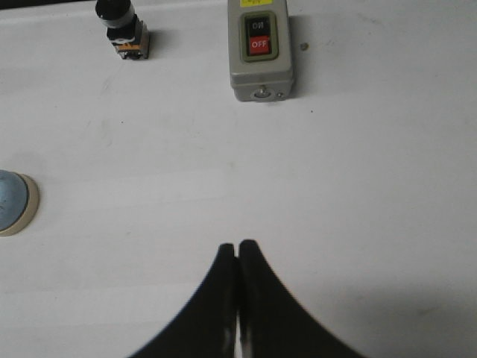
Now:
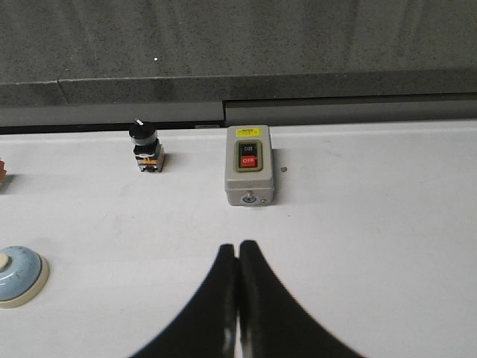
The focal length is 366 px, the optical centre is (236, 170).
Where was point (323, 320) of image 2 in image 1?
[351, 236]
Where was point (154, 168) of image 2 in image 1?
[138, 54]
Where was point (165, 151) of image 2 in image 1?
[148, 29]
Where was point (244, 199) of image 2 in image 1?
[256, 94]
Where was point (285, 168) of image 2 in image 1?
[305, 45]
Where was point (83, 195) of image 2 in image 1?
[58, 96]
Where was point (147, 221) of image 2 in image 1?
[141, 127]
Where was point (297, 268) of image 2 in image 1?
[321, 177]
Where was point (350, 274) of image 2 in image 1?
[384, 182]
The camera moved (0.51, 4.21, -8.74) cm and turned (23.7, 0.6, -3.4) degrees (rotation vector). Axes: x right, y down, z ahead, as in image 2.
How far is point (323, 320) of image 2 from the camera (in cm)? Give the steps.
In image 1: (351, 236)
Lens distortion: small
Without the rotation = (351, 236) rotated by (-23.7, -0.6, 3.4) degrees = (358, 424)
Parallax in y = 424 - 320 = 104 px
Pixels from centre = 424 - 170 = 254 px
Depth = (focal length · move down - pixels from centre · move ahead) / parallax = (366 · 4.21 - 254 · (-8.74)) / 104 = (1540.86 - (-2219.96)) / 104 = 3760.82 / 104 = 36.2 cm
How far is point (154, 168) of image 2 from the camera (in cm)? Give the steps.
In image 1: (138, 54)
Lens distortion: small
Without the rotation = (138, 54) rotated by (-23.7, -0.6, 3.4) degrees = (141, 204)
Parallax in y = 204 - 168 = 36 px
Pixels from centre = 204 - 170 = 34 px
Depth = (focal length · move down - pixels from centre · move ahead) / parallax = (366 · 4.21 - 34 · (-8.74)) / 36 = (1540.86 - (-297.16)) / 36 = 1838.02 / 36 = 51.1 cm
